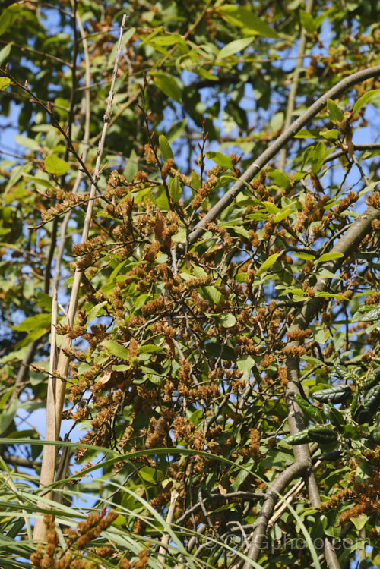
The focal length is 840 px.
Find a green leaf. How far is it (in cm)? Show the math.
Pixel: (246, 20)
Edge pixels: (218, 7), (279, 36)
Size in the image = √((279 - 218)² + (36 - 7)²) = 68 px
Real size ≈ 15.3 cm
Depth = focal length · real size / size in the image = 840 · 15.3 / 68 = 189.0 cm
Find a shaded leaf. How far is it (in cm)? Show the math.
Pixel: (234, 47)
Edge pixels: (216, 56), (253, 37)
Size in the image = √((253 - 216)² + (56 - 37)²) = 42 px
Real size ≈ 9.8 cm
Depth = focal length · real size / size in the image = 840 · 9.8 / 42 = 196.0 cm
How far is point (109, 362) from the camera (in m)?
1.309
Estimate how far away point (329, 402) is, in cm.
127.2
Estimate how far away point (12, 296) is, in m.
2.460
